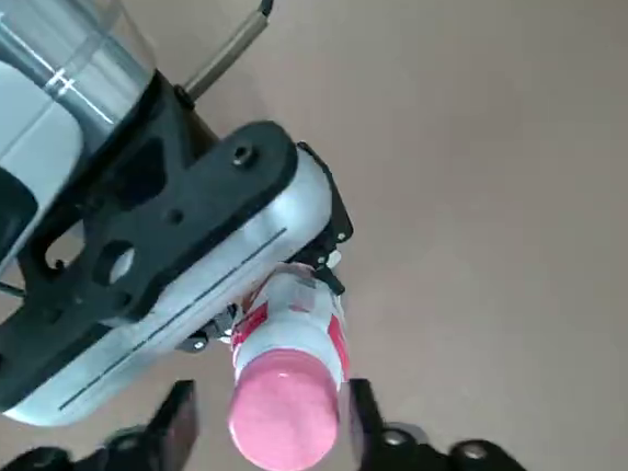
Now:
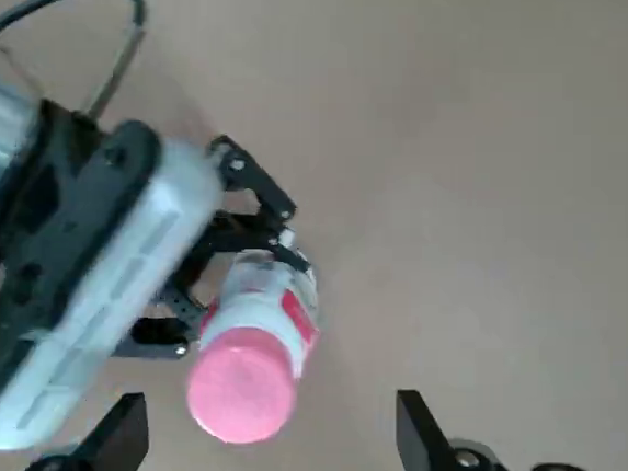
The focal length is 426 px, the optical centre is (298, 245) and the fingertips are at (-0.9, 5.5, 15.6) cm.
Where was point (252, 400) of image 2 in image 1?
[295, 430]
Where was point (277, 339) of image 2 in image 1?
[325, 368]
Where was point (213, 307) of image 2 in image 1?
[256, 317]
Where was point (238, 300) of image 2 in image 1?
[286, 317]
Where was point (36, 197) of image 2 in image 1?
[132, 171]
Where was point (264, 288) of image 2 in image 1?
[311, 309]
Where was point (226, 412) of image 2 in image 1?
[268, 438]
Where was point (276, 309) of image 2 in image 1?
[324, 335]
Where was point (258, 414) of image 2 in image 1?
[297, 446]
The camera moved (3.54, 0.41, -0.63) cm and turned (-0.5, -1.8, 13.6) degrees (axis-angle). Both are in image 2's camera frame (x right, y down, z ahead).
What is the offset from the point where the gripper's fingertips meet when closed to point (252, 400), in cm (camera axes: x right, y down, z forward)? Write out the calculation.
Same point in image 1: (295, 430)
Lens distortion: small
Without the rotation = (295, 430) rotated by (0.5, 1.8, -13.6) degrees = (351, 420)
Disparity in x = 351 - 252 = 99 px
Pixels from centre = 351 - 298 = 53 px
Depth = (focal length * move right - pixels from centre * move ahead) / disparity = (426 * 3.54 - 53 * (-0.63)) / 99 = (1508.04 - (-33.39)) / 99 = 1541.43 / 99 = 15.6 cm
Right of the camera = (x - centre x) * depth / focal length = (252 - 298) * 15.6 / 426 = -1.7 cm
Down from the camera = (y - centre y) * depth / focal length = (400 - 245) * 15.6 / 426 = 5.7 cm
From the fingertips = (right, down, depth) - fingertips = (-1.7, 5.7, 15.6) - (-0.9, 5.5, 15.6) = (-0.8, 0.2, 0.0) cm
Would closing now pinch that exact spot? yes
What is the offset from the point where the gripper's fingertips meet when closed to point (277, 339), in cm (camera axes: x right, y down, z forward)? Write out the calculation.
Same point in image 1: (325, 368)
Lens distortion: small
Without the rotation = (325, 368) rotated by (0.5, 1.8, -13.6) degrees = (366, 353)
Disparity in x = 366 - 277 = 89 px
Pixels from centre = 366 - 298 = 68 px
Depth = (focal length * move right - pixels from centre * move ahead) / disparity = (426 * 3.54 - 68 * (-0.63)) / 89 = (1508.04 - (-42.84)) / 89 = 1550.88 / 89 = 17.4 cm
Right of the camera = (x - centre x) * depth / focal length = (277 - 298) * 17.4 / 426 = -0.9 cm
Down from the camera = (y - centre y) * depth / focal length = (339 - 245) * 17.4 / 426 = 3.8 cm
From the fingertips = (right, down, depth) - fingertips = (-0.9, 3.8, 17.4) - (-0.9, 5.5, 15.6) = (0.0, -1.7, 1.8) cm
Would closing now pinch that exact spot? no
